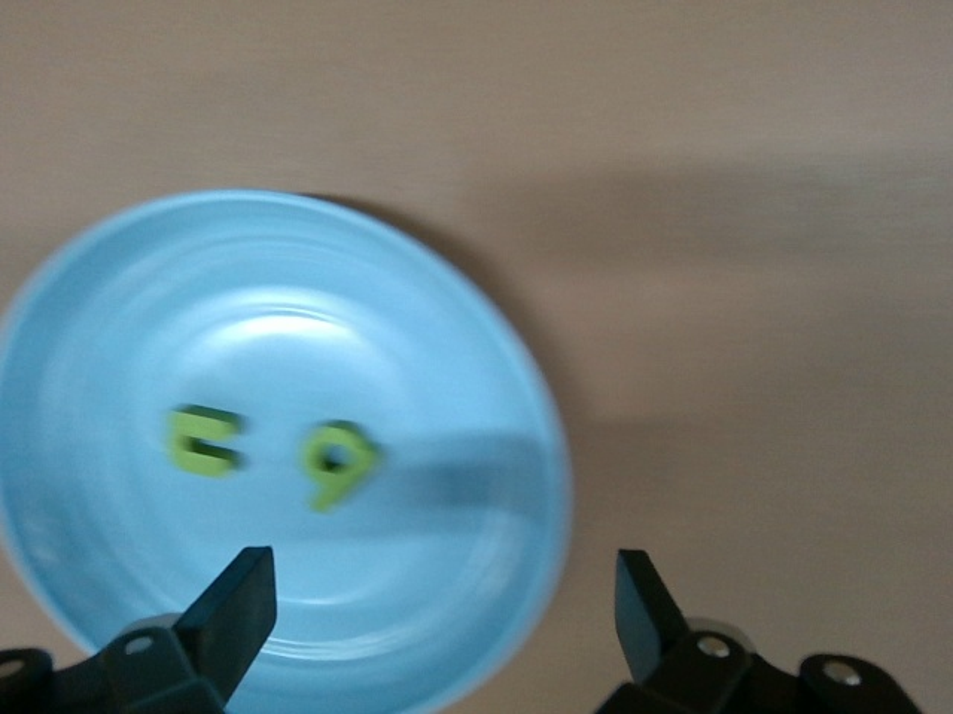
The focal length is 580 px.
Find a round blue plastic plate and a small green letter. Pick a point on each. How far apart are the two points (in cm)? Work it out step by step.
Round blue plastic plate: pixel (224, 353), depth ≈ 20.4 cm
Small green letter: pixel (194, 424), depth ≈ 20.5 cm
Difference in the image plane ≈ 2.8 cm
Depth difference = 20.5 - 20.4 = 0.1 cm
Total distance = sqrt(difference in the image plane^2 + depth difference^2) = sqrt(2.8^2 + 0.1^2) = 2.8 cm
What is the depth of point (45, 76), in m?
0.190
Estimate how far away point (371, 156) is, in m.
0.188
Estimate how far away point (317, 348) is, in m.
0.201
